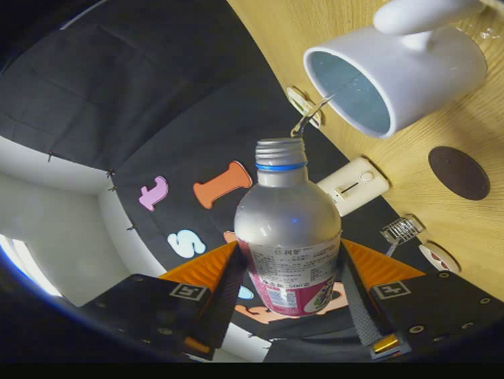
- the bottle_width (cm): 5.6
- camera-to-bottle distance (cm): 10.1
